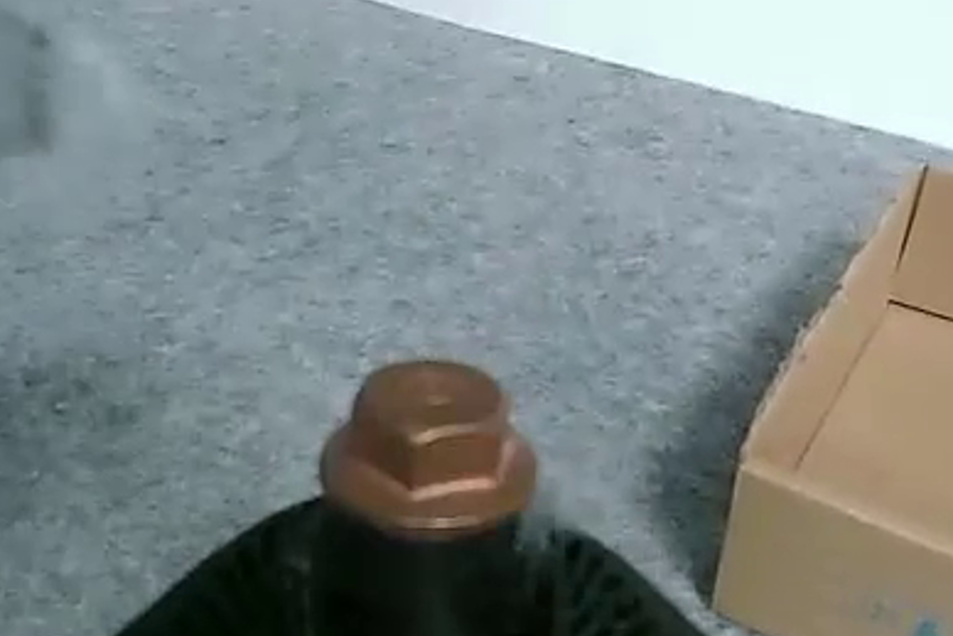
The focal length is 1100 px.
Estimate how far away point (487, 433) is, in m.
0.10
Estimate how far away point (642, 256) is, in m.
0.39
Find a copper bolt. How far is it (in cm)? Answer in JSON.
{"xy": [426, 460], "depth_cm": 10.2}
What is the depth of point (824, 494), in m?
0.23
